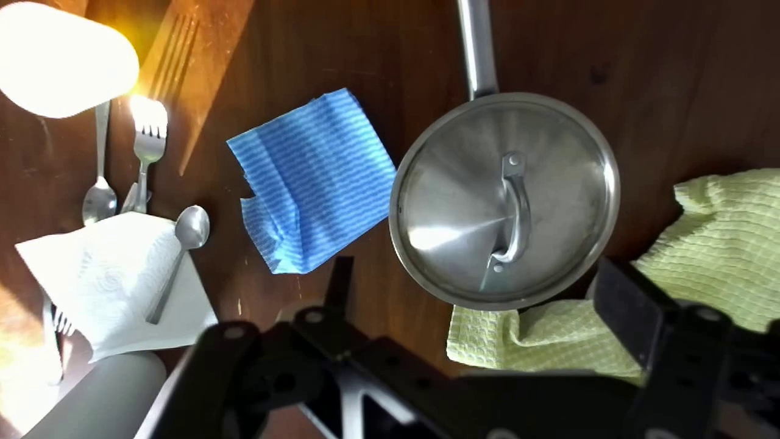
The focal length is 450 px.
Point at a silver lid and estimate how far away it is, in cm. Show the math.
Position in the image: (450, 202)
Edges: (391, 201), (618, 201)
Span in the image = 618 - 391 = 227 px
Actual span ≈ 18.9 cm
Distance = focal length × actual span / span in the image = 450 × 18.9 / 227 = 37.5 cm
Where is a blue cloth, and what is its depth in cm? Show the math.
Position in the image: (320, 183)
Edges: (243, 218), (386, 150)
Span in the image = √((386 - 243)² + (218 - 150)²) = 158 px
Actual span ≈ 16.0 cm
Distance = focal length × actual span / span in the image = 450 × 16.0 / 158 = 45.6 cm
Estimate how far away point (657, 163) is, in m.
0.46
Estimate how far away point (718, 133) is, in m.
0.45
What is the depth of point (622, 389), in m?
0.09
